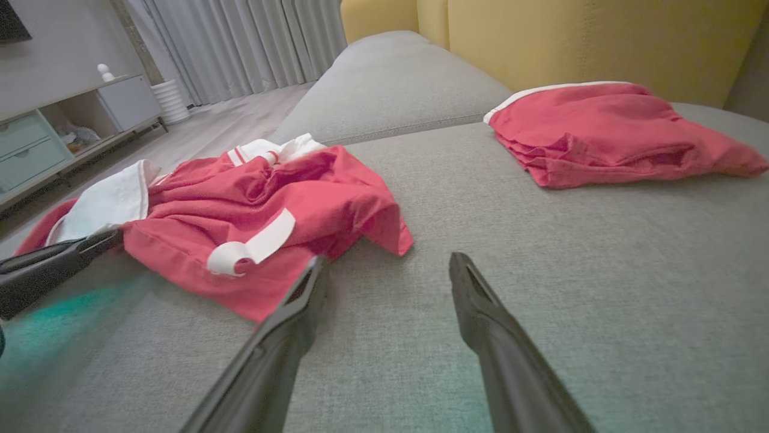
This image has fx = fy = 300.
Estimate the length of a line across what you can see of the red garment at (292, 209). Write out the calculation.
Actual span: about 16.9 cm
Endpoints: (157, 272), (373, 172)
Span in pixels = sqrt((373 - 157)^2 + (272 - 172)^2) = 238 px
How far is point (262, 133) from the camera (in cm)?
195.6
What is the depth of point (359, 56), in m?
1.321
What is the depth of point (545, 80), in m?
0.539
